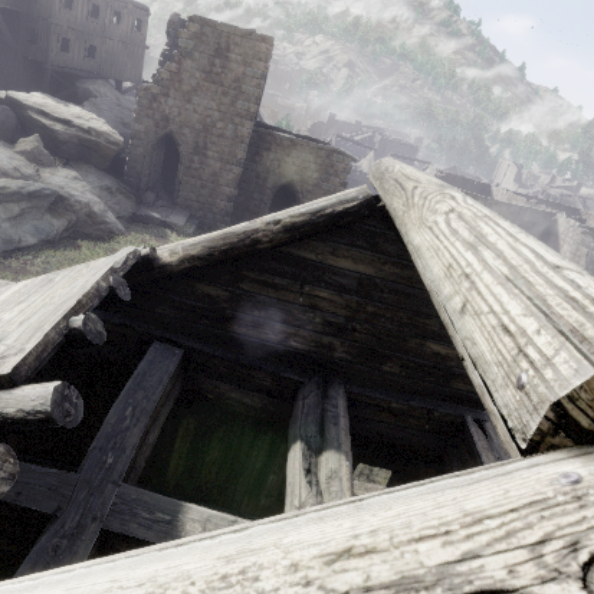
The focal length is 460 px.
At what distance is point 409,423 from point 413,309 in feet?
5.13

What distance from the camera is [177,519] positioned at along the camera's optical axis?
3908mm

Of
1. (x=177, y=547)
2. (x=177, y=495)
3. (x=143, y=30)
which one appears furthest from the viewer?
(x=143, y=30)

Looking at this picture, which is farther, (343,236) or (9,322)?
(343,236)

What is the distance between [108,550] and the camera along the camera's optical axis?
12.6 ft

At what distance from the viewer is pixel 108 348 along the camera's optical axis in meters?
6.03

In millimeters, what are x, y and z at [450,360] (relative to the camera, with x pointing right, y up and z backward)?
(1958, -766, -6098)

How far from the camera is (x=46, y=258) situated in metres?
15.4

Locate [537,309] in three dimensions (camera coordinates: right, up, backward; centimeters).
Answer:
(56, -2, -111)

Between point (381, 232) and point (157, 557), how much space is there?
15.7ft

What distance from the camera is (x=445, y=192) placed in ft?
8.20

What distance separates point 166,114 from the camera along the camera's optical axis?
73.6ft

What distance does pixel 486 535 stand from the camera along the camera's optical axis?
2.72 ft

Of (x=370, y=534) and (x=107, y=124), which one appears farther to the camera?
(x=107, y=124)

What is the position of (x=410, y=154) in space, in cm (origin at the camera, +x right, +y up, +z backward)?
(1701, 2152, -6717)

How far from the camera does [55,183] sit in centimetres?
1835

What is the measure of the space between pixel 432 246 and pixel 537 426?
44.8 inches

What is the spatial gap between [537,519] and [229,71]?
2422cm

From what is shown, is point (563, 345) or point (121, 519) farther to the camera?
point (121, 519)

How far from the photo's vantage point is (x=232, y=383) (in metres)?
6.16

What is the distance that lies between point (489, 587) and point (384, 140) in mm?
67738

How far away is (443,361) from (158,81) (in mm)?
21275

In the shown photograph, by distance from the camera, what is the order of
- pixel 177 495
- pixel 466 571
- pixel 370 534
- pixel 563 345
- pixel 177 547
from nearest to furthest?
pixel 466 571
pixel 370 534
pixel 563 345
pixel 177 547
pixel 177 495
